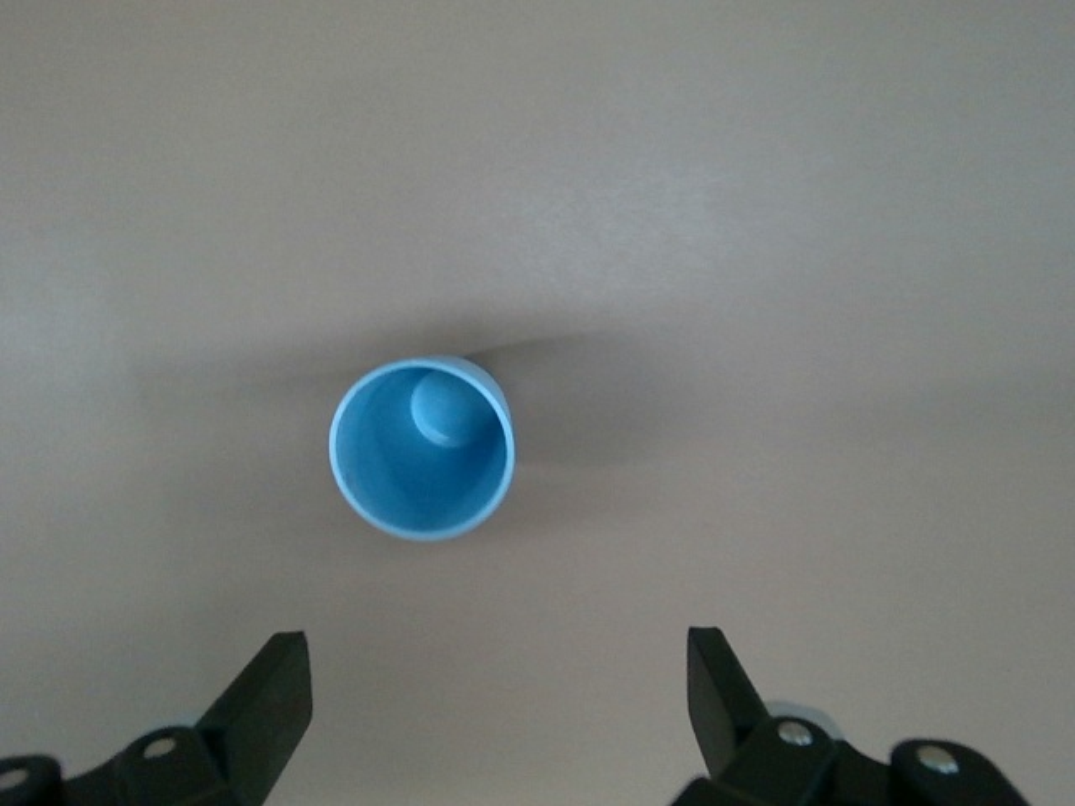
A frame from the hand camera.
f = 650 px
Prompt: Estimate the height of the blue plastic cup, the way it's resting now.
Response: 10.3 cm

